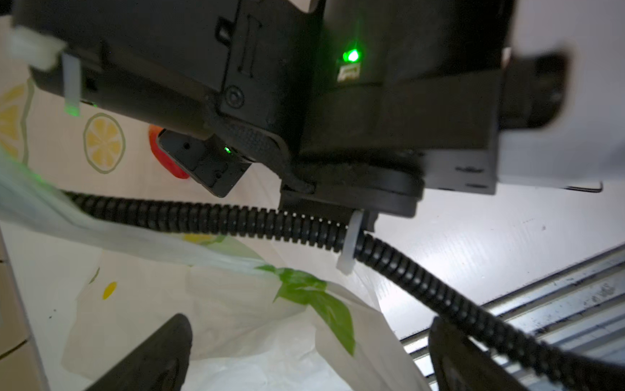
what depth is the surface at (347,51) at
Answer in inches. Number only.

2.6

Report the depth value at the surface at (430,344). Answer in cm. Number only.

9.2

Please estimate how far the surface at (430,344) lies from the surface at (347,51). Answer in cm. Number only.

10.0

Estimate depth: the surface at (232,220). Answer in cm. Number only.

8.0

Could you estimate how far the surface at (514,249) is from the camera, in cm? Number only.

29.0

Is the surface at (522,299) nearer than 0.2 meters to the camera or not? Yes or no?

No

